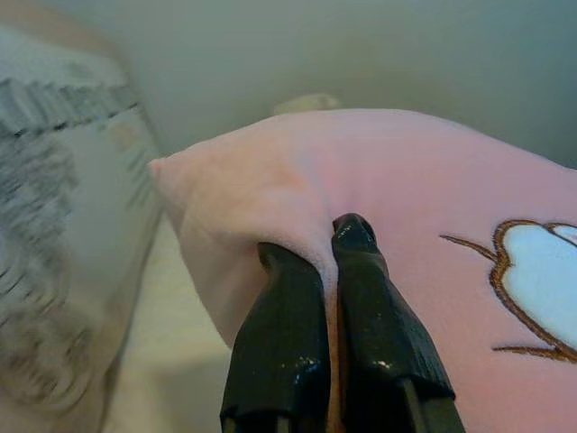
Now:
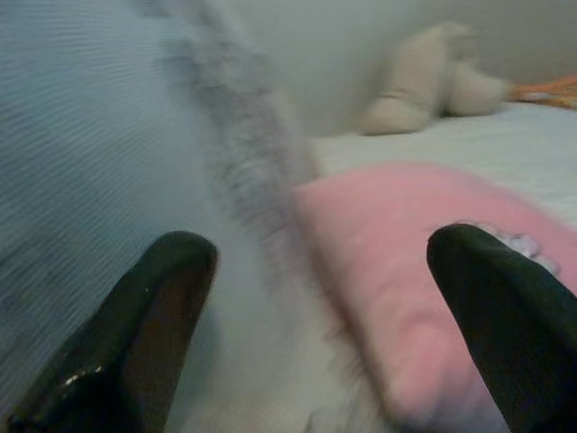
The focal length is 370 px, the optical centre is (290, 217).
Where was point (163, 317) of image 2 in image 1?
on the gripper
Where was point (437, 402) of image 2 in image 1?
out of view
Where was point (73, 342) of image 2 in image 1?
on the gripper
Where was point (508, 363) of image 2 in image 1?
on the gripper
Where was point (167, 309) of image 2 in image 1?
on the gripper
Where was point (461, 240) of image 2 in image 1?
on the gripper
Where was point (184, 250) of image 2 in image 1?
on the gripper
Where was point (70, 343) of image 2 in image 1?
on the gripper
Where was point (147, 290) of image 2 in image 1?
on the gripper
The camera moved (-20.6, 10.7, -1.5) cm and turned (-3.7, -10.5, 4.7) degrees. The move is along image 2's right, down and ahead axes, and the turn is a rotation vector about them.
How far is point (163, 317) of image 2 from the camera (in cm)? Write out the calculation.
Same point in image 1: it moves with the camera, so can't triangulate
Depth by eye ≈ 7.1 cm
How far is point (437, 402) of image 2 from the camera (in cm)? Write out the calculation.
Same point in image 1: out of view, so can't triangulate
Depth by eye ≈ 18.8 cm
